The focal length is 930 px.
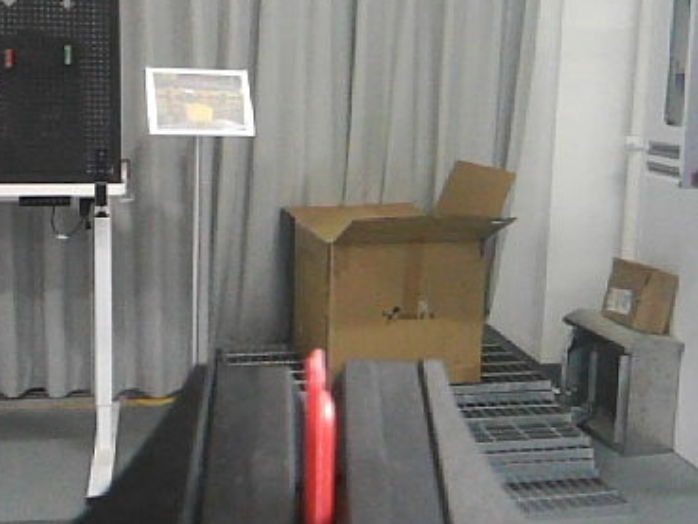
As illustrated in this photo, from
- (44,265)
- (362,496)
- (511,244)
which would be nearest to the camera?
(362,496)

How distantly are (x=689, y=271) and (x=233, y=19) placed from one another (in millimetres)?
1623

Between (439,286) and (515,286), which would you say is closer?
(439,286)

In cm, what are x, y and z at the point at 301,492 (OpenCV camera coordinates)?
(-0.5, 2.4, 9.8)

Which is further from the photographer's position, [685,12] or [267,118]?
[267,118]

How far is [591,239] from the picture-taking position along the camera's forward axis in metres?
3.322

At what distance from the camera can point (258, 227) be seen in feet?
10.537

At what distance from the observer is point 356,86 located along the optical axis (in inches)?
124.98

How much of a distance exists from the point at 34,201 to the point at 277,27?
112.3 centimetres

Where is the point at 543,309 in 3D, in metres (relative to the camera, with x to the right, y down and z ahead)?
(0.686, 0.165, 3.353)

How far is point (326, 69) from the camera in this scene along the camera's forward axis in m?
3.138

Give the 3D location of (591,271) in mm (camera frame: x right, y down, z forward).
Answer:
(852, 31, 3345)

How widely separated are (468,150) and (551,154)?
0.289 metres

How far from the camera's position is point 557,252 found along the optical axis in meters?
3.316

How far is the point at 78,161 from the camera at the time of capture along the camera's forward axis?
7.609ft

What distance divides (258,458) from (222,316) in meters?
3.188

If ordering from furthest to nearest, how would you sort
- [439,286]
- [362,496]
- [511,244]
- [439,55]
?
[511,244], [439,55], [439,286], [362,496]

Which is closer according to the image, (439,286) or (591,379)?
(439,286)

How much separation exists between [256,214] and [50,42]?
3.639ft

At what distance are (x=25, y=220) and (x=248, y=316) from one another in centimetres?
82.7

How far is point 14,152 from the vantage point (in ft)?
7.477

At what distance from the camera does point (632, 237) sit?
3.186m

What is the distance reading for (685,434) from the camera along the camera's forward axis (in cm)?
294.2
